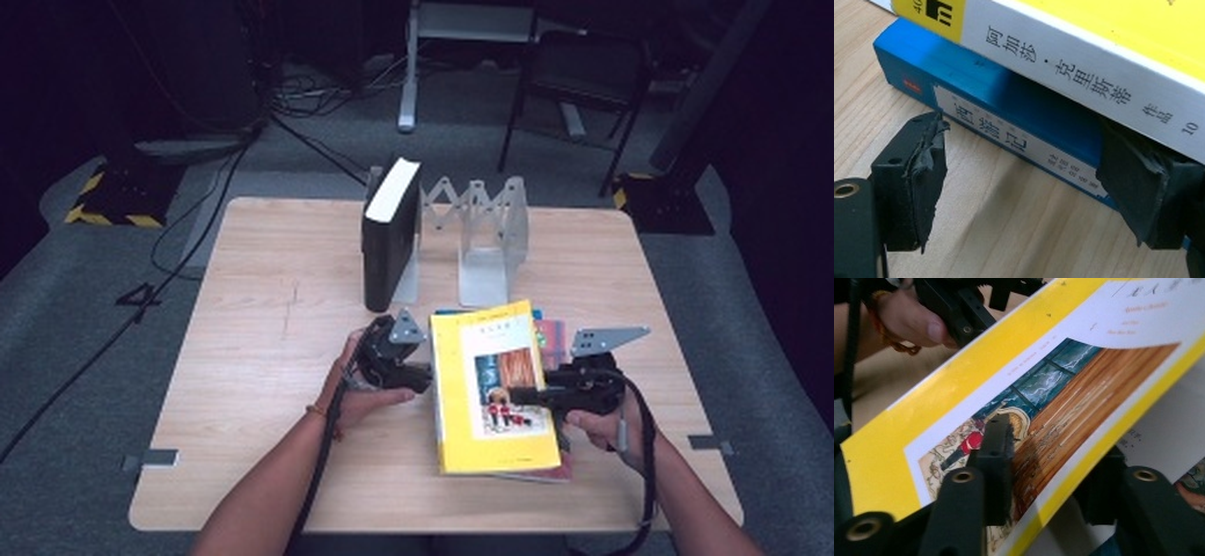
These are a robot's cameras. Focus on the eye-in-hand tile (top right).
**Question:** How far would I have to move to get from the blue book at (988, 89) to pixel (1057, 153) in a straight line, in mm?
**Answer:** It comes to 38 millimetres.

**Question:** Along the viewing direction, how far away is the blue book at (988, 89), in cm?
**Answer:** Its depth is about 12.2 centimetres.

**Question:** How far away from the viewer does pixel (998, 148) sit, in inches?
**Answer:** Somewhere near 5.5 inches.

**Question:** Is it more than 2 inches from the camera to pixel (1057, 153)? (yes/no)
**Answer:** Yes.

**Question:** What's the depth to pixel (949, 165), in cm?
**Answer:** Approximately 13.5 centimetres.

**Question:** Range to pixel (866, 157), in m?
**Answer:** Around 0.135 metres.

